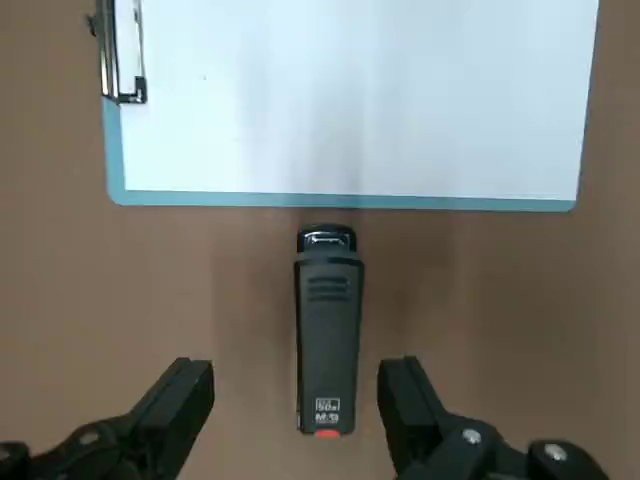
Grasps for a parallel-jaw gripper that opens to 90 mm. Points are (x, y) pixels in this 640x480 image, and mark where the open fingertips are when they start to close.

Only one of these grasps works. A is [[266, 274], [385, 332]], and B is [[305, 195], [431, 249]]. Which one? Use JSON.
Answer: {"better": "A", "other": "slips"}

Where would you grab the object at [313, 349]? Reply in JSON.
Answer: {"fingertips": [[279, 335], [374, 336]]}

